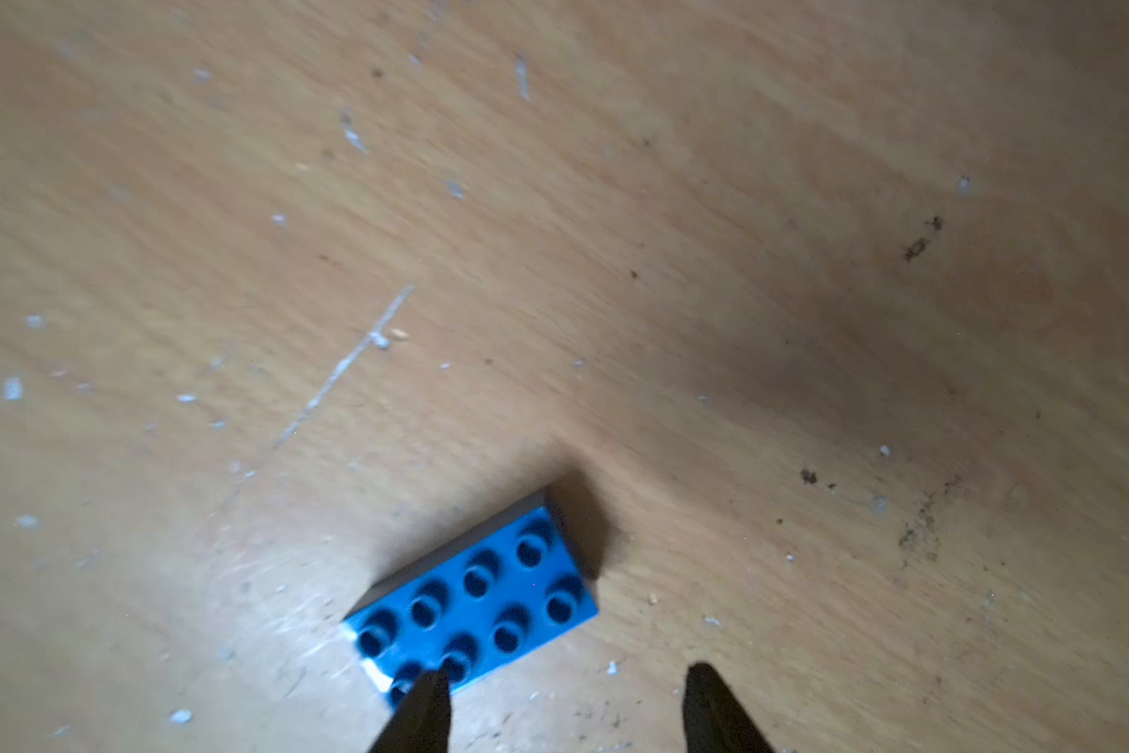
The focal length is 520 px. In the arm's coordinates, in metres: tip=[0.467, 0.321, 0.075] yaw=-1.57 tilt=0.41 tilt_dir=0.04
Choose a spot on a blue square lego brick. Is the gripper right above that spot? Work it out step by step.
Blue square lego brick: at (494, 594)
Spot straight below the gripper: (558, 598)
Error right in the picture ≈ -0.017 m
Error up in the picture ≈ 0.000 m
Picture right, in the arm's axes = (cos(yaw), sin(yaw)) = (cos(-1.57), sin(-1.57)) = (0.001, -1.000)
Picture up, in the arm's axes = (-sin(yaw), cos(yaw)) = (1.000, 0.001)
Move = error right × picture right + error up × picture up = -0.017 × (0.001, -1.000) + 0.000 × (1.000, 0.001) = (0.000, 0.017) m
Target = tip + move = (0.467, 0.321) + (0.000, 0.017) = (0.467, 0.338) m
Distance to move = √(0.000² + 0.017²) = 0.017 m
Lined up (within 0.02 m)? 0.017 < 0.02, so yes
